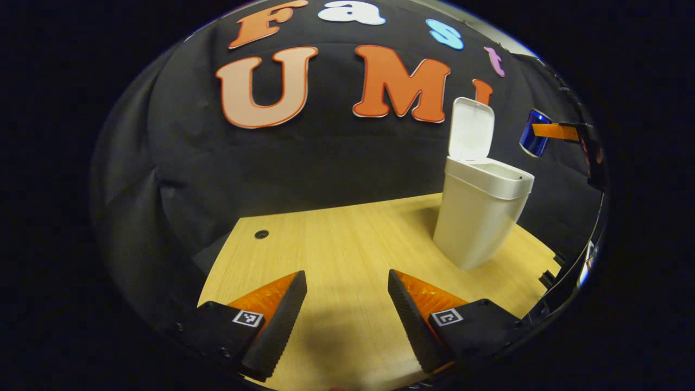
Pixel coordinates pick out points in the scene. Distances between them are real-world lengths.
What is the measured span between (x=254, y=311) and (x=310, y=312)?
294 mm

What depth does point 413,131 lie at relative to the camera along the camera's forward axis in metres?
0.581

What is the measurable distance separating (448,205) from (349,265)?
31.7 centimetres

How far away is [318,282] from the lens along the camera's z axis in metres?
0.376

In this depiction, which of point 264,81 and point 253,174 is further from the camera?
point 253,174

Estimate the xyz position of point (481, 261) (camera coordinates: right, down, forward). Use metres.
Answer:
(0.397, 0.207, 0.367)

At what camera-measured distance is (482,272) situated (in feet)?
1.171

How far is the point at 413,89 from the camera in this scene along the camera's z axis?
48.2cm

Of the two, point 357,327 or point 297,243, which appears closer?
point 357,327

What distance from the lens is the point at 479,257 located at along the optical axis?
0.342 meters

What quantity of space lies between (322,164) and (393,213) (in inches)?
13.36

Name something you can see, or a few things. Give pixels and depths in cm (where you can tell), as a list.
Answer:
- can [532, 140]
- bin [480, 216]: 28.9 cm
- wooden desktop [347, 244]: 50.5 cm

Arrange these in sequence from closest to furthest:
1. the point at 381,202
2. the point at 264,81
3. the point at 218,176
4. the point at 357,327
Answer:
the point at 357,327
the point at 264,81
the point at 218,176
the point at 381,202

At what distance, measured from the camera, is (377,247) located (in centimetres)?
48.8

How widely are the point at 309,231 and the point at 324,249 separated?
0.361 ft

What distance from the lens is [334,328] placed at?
253 mm

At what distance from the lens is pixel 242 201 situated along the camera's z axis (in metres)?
0.577

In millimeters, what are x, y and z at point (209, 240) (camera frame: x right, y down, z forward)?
(-537, 183, 504)
